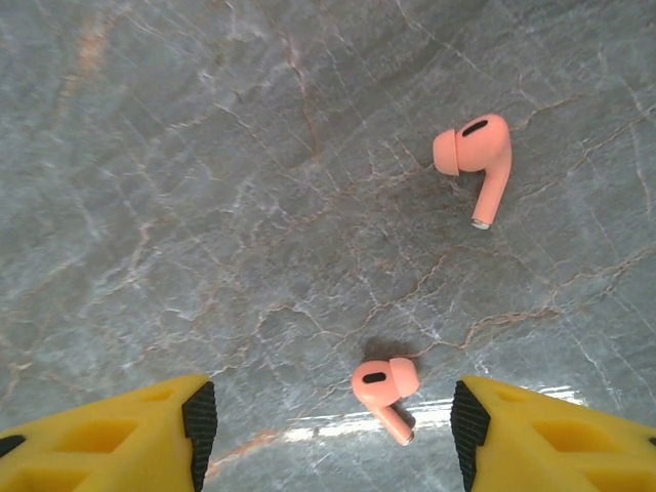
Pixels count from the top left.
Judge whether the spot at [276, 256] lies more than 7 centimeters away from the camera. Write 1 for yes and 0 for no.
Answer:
1
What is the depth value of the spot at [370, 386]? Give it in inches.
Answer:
5.1 inches
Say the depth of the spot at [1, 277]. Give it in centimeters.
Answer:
18.5 centimeters
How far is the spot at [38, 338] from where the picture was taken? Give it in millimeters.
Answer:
184 millimeters
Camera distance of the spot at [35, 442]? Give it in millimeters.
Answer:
63 millimeters
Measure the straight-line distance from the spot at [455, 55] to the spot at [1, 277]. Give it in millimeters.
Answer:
214 millimeters
